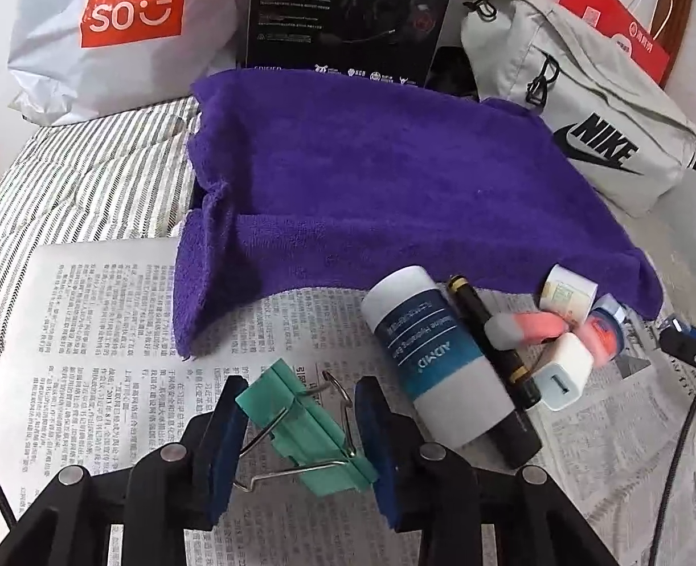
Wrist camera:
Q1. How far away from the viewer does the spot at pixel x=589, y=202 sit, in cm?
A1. 27.0 centimetres

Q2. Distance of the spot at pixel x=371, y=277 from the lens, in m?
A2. 0.174 metres

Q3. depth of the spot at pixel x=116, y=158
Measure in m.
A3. 0.212 metres

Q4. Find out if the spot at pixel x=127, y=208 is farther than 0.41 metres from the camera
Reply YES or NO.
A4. NO

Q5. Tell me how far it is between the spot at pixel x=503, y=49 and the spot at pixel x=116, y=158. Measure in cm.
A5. 41.5 centimetres

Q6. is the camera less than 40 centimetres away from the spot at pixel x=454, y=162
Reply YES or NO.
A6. YES

